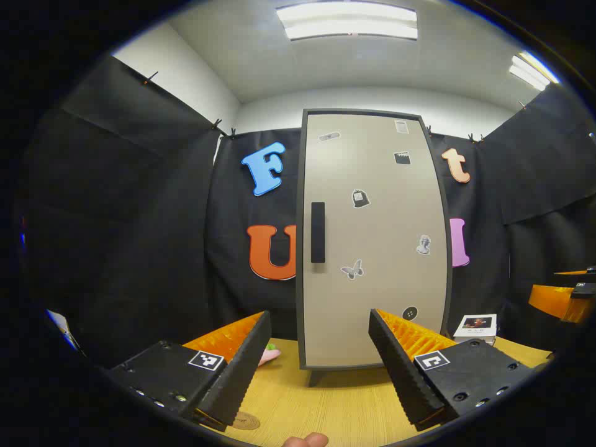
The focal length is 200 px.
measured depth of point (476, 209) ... 789 mm
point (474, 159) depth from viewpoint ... 863 mm
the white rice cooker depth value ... no white rice cooker visible
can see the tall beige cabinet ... yes
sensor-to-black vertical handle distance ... 416 mm
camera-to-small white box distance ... 381 mm
